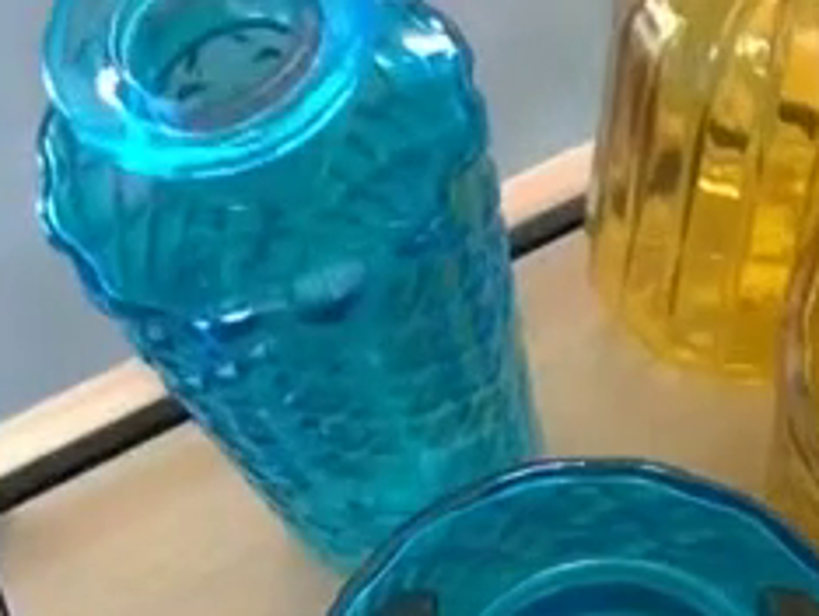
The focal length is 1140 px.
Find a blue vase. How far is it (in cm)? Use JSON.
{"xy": [271, 194], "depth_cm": 11.7}
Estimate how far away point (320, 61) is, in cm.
11.6
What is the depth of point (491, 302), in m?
0.153
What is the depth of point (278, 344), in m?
0.129
